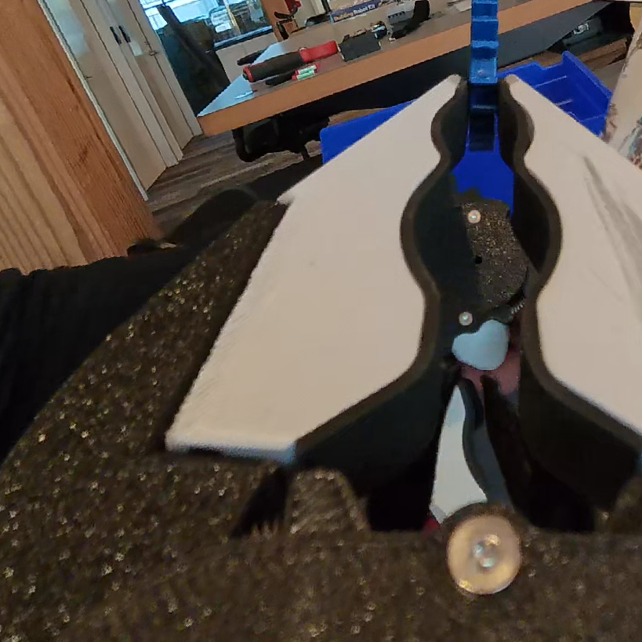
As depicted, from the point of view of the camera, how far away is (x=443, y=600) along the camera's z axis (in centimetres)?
5.5

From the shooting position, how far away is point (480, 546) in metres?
0.057

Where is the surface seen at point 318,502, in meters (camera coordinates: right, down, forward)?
(0.001, 0.015, 0.066)

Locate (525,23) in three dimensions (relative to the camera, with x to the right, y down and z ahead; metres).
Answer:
(0.283, -0.416, 0.792)

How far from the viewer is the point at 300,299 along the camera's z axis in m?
0.085

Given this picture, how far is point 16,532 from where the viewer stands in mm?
72

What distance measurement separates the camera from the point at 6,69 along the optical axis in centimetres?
76.9

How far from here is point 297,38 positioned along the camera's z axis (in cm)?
141.9

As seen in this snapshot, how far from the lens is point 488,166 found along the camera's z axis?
45.1 centimetres

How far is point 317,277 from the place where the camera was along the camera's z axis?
87mm

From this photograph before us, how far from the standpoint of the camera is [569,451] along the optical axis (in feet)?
0.246

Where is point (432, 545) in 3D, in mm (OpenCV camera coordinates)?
(10, 18, 58)
